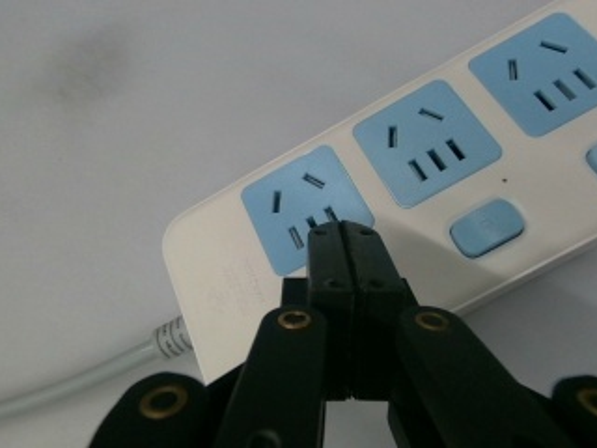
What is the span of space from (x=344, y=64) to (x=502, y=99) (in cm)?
7.6

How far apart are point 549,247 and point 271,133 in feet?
0.369

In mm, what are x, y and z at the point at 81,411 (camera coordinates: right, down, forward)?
(-84, 73, 156)

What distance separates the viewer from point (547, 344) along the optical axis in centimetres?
12.3

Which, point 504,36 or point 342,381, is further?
point 504,36

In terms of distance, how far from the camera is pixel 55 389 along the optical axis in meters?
0.159

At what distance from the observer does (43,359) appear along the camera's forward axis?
0.550 ft

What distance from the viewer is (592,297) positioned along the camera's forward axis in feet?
0.406

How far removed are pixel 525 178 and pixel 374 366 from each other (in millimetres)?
73

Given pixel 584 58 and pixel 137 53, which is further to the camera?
pixel 137 53

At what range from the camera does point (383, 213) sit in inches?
4.70

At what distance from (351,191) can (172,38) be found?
0.484 ft

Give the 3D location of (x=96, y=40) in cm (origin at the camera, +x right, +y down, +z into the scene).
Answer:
(-11.5, -10.4, 22.8)

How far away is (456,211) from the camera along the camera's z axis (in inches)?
4.49

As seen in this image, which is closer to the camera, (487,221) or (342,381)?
(342,381)

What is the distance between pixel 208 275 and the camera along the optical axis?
0.129 meters

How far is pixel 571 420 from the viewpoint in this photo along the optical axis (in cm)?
5.2

